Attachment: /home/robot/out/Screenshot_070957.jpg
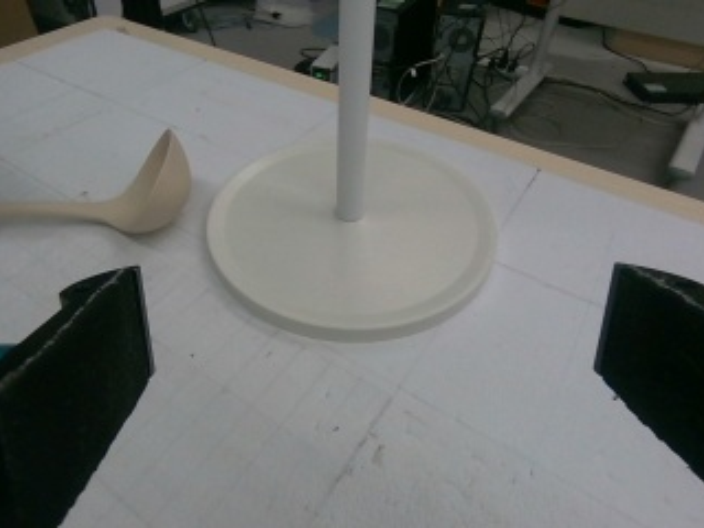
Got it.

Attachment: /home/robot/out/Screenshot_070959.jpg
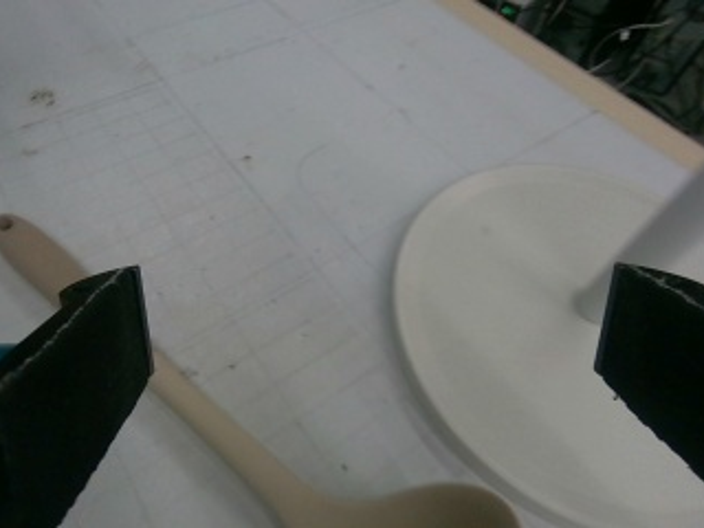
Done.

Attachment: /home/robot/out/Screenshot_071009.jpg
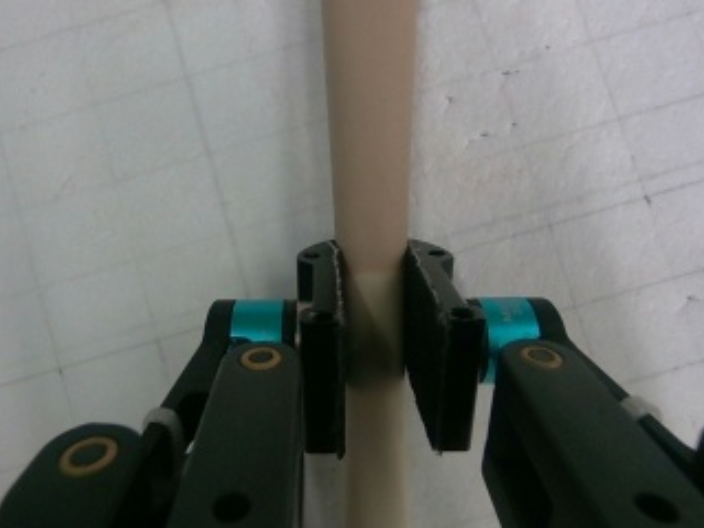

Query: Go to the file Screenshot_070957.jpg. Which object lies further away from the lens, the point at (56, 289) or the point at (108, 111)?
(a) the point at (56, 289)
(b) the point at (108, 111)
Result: b
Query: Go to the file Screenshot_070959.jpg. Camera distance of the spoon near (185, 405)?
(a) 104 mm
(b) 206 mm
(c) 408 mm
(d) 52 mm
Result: b
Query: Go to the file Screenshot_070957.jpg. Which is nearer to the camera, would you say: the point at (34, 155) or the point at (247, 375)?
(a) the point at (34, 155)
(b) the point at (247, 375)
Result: b
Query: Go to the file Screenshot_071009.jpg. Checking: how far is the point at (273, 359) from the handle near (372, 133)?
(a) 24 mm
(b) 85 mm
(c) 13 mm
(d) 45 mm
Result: d
